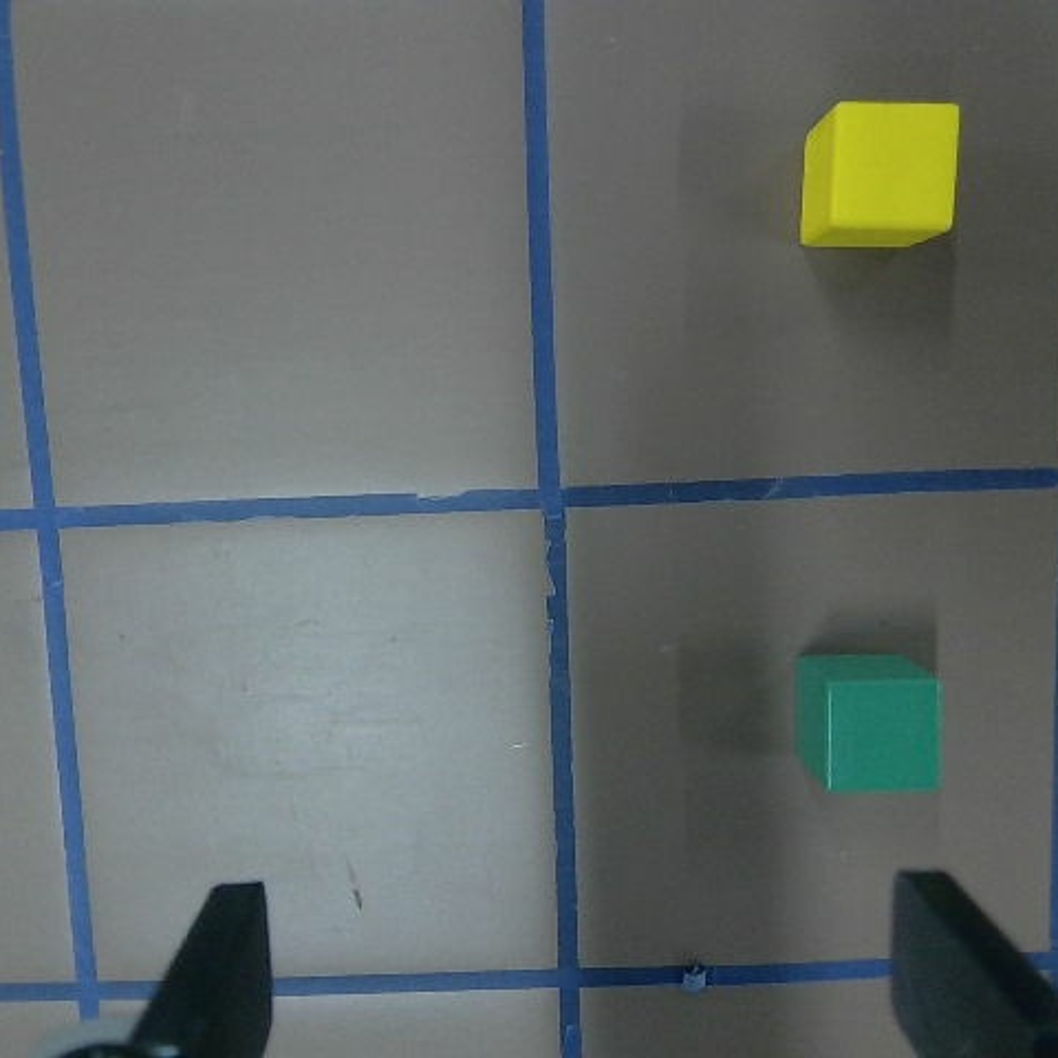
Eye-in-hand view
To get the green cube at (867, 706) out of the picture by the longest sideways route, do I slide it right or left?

left

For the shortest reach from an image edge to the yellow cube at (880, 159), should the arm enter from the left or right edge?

right

